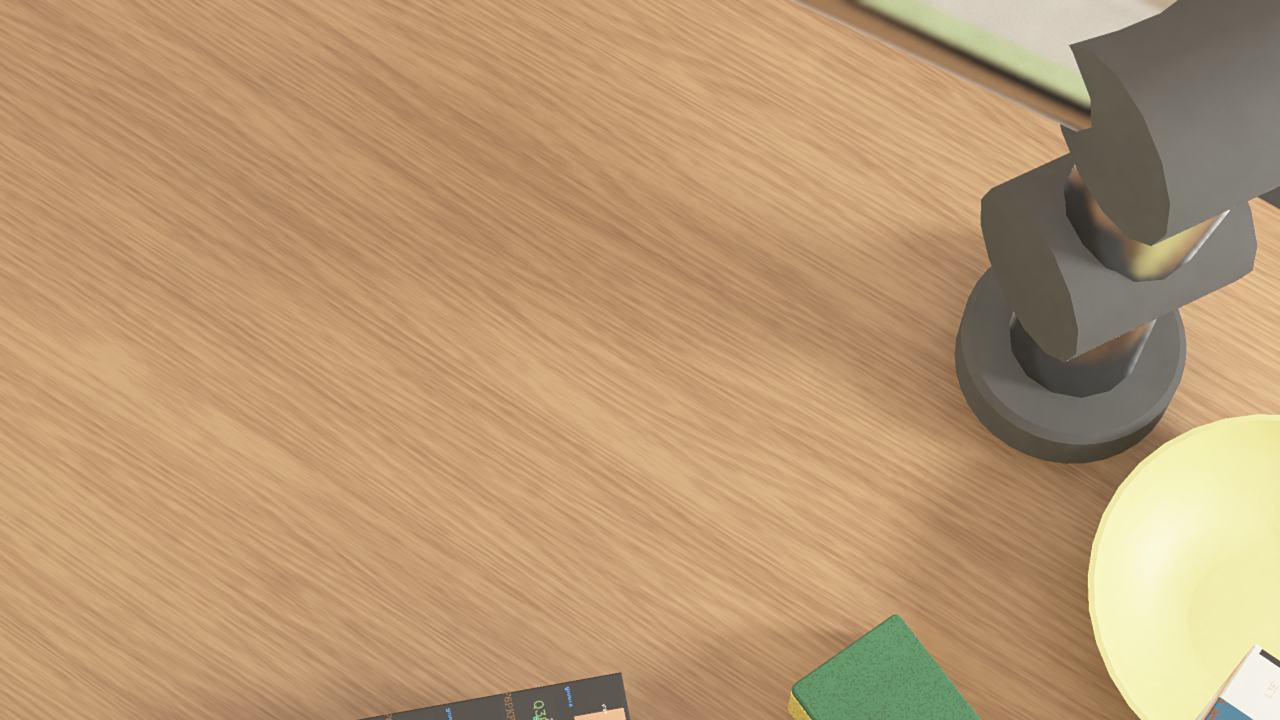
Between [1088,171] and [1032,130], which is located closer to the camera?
[1088,171]

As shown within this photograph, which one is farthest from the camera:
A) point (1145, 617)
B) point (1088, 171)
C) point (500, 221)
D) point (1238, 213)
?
point (500, 221)

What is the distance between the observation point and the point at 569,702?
3.870 feet

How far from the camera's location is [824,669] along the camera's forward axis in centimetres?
120.9

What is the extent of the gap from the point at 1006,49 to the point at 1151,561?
0.345 m

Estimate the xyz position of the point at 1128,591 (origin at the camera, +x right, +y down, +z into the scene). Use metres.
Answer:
(0.240, 0.114, 1.247)

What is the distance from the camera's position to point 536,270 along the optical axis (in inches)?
52.44

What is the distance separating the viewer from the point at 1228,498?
4.170ft

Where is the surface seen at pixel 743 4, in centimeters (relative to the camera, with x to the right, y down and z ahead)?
(5.7, -19.6, 139.6)

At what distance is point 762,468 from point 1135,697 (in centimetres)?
21.8

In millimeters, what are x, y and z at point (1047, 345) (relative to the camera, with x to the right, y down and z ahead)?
(189, -7, 1180)

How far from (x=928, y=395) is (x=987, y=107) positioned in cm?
17.3

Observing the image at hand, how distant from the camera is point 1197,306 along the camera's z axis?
132.6 cm

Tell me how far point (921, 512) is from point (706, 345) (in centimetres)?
14.1

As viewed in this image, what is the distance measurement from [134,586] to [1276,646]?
1.857 feet

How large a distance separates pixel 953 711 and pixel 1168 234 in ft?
0.988

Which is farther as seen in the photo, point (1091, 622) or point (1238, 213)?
point (1091, 622)

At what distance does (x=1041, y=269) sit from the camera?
3.753 ft

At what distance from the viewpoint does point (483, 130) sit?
1364mm

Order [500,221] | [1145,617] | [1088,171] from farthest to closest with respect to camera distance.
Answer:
1. [500,221]
2. [1145,617]
3. [1088,171]

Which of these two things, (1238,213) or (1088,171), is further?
(1238,213)

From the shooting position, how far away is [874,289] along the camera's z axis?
132.9 cm

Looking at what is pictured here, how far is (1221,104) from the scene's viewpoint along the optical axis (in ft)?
3.199
